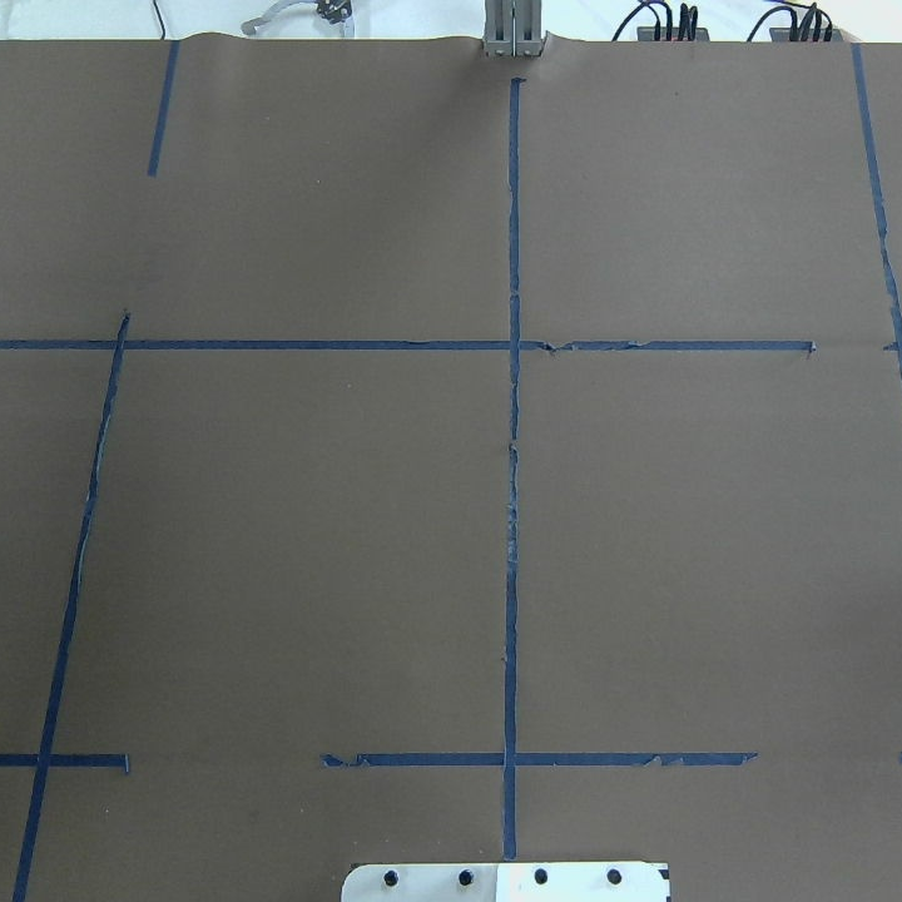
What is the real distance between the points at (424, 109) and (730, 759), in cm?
76.4
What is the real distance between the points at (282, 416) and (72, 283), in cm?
28.1
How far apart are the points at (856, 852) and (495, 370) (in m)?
0.542
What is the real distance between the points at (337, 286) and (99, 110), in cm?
36.3
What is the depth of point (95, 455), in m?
0.851
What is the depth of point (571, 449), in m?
0.857
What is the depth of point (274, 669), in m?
0.785
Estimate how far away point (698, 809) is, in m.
0.741
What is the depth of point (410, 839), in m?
0.735
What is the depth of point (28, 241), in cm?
93.6
